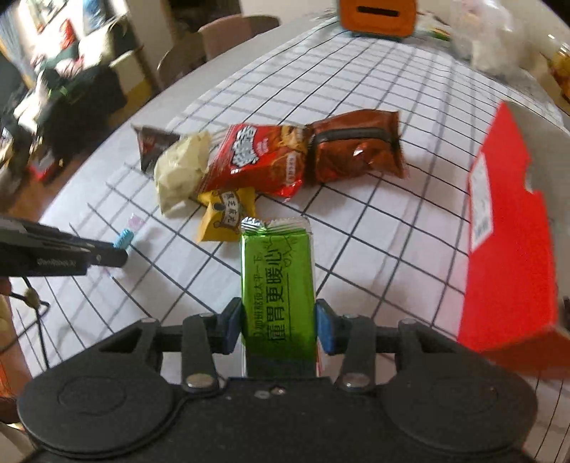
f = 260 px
If I'm looking through this camera, how far away is the surface at 95,291, in cm?
=> 22.3
distance from camera to the surface at 106,97, in cm?
=> 123.1
what depth is the surface at 477,259 at
In cm, please.
=> 17.5
Hey, which is nearer the camera, the surface at 103,128 or the surface at 309,145?
=> surface at 309,145
How much distance separates the camera from the surface at 79,222, in cm?
=> 27.6
What distance is the surface at 140,241 from the camera at, in cm?
=> 24.7
If I drew a straight line from the surface at 95,291 to the surface at 309,145, how long would it be, in cm?
=> 26.3
